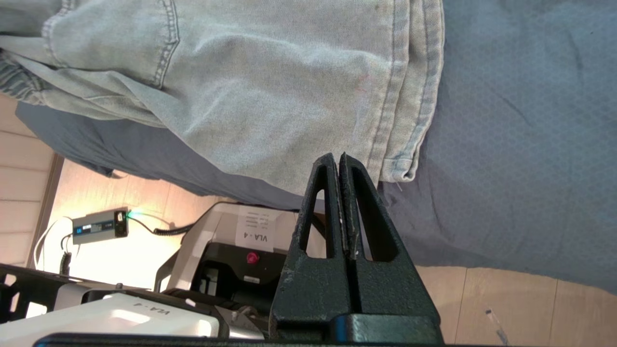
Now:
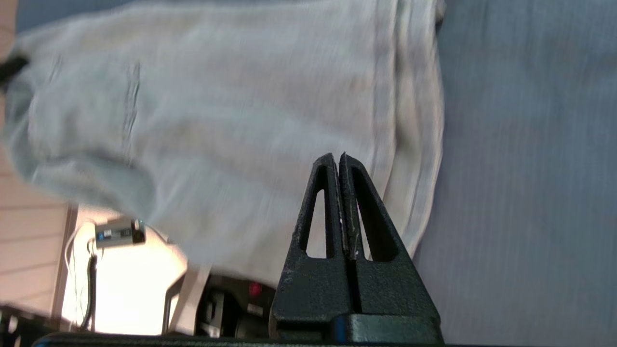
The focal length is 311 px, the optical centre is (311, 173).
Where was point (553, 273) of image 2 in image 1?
[529, 149]
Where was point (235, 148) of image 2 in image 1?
[274, 65]
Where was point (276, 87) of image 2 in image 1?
[310, 15]
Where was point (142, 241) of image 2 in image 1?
[124, 234]
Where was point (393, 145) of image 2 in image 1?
[407, 53]
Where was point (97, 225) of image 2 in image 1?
[75, 220]
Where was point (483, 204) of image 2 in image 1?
[475, 101]
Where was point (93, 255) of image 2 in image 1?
[67, 252]
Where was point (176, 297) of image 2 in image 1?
[167, 276]
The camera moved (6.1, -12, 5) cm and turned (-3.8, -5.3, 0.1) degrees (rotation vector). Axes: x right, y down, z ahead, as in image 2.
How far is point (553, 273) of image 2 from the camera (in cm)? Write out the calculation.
Match in image 1: (529, 149)
Lens distortion: small
Corrected for the turn = (529, 149) rotated by (3.8, 5.3, -0.1) degrees = (577, 125)
Disparity in y = 125 - 273 = -148 px
Pixels from centre = 125 - 173 = -48 px
Depth = (focal length · move down - pixels from centre · move ahead) / disparity = (311 · (-12) - (-48) · 5) / (-148) = (-3732 - (-240)) / (-148) = -3492 / (-148) = 23.6 cm
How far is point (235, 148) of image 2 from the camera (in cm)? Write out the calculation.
Match in image 1: (274, 65)
Lens distortion: small
Corrected for the turn = (274, 65) rotated by (3.8, 5.3, -0.1) degrees = (302, 42)
Disparity in y = 42 - 148 = -106 px
Pixels from centre = 42 - 173 = -131 px
Depth = (focal length · move down - pixels from centre · move ahead) / disparity = (311 · (-12) - (-131) · 5) / (-106) = (-3732 - (-655)) / (-106) = -3077 / (-106) = 29.0 cm
